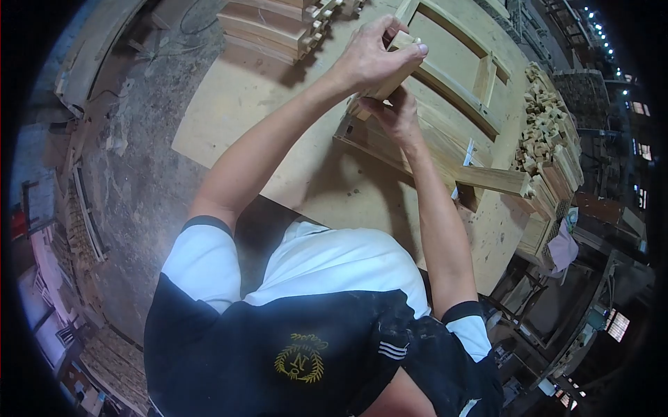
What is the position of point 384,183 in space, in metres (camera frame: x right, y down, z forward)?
(0.116, -0.071, 0.519)

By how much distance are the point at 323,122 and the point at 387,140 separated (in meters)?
0.15

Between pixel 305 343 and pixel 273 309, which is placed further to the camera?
pixel 273 309

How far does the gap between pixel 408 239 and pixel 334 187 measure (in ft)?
0.81

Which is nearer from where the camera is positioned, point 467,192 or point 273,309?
point 273,309

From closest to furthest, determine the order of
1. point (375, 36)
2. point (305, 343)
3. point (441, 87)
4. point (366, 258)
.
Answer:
point (305, 343), point (375, 36), point (366, 258), point (441, 87)

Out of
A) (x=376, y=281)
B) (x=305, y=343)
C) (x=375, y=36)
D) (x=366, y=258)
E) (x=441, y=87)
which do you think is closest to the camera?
(x=305, y=343)

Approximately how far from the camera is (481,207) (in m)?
0.58

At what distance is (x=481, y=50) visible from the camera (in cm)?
44.0

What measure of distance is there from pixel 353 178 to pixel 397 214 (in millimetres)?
151

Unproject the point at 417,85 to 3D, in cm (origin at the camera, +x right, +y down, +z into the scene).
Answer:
(21.3, -33.6, 46.7)

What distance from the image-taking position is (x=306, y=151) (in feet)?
1.56

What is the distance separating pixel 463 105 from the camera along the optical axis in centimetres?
47.5

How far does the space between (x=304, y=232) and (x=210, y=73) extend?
0.48 m

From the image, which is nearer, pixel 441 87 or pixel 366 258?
pixel 366 258

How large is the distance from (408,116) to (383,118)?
44mm

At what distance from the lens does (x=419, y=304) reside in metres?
0.29

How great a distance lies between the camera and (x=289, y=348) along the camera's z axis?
15.5cm

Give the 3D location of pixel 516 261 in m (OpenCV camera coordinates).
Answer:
(1.700, 0.475, 1.450)

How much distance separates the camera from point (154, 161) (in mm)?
1059

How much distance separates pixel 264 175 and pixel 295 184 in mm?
219

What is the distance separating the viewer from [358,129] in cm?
44.5

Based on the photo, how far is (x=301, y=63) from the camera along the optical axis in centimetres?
42.0
